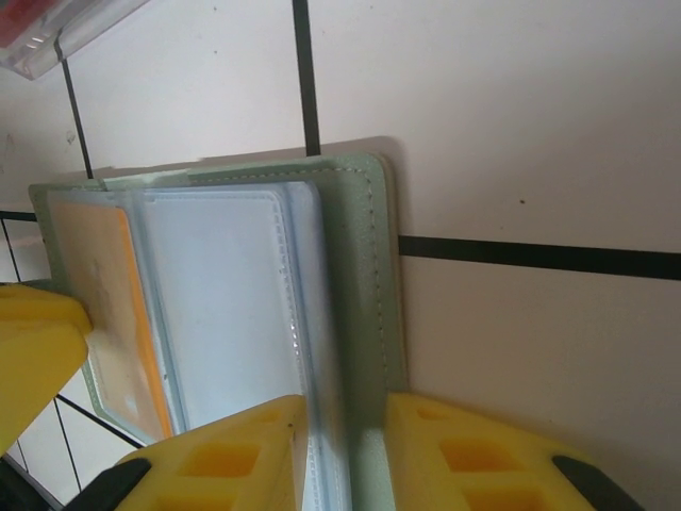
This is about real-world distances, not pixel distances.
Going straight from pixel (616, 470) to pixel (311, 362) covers 59 mm.
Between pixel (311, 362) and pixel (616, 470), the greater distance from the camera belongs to pixel (311, 362).
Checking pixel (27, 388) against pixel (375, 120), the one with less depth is pixel (375, 120).
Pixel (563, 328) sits 69 mm from the camera.
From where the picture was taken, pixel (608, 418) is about 68 mm away.
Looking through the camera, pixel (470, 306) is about 77 mm away.
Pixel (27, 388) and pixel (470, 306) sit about 129 mm from each other.
